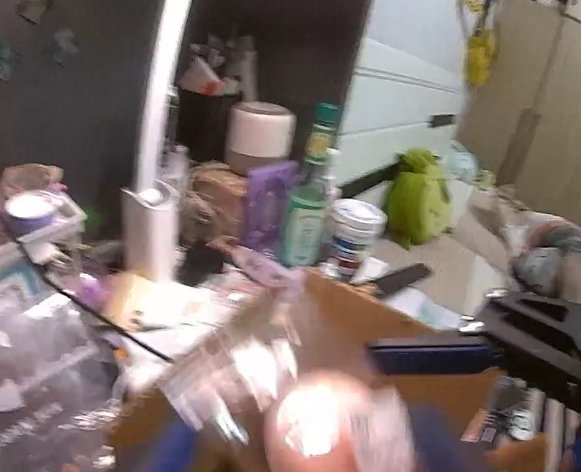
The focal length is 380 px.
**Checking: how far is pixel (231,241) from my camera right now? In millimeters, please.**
530 mm

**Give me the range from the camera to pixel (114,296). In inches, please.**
15.6 in

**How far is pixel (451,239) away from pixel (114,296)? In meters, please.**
1.115 m

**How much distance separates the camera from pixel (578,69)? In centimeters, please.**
177.9 cm

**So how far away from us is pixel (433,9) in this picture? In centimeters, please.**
120.4 cm

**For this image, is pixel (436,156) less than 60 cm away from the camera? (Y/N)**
N

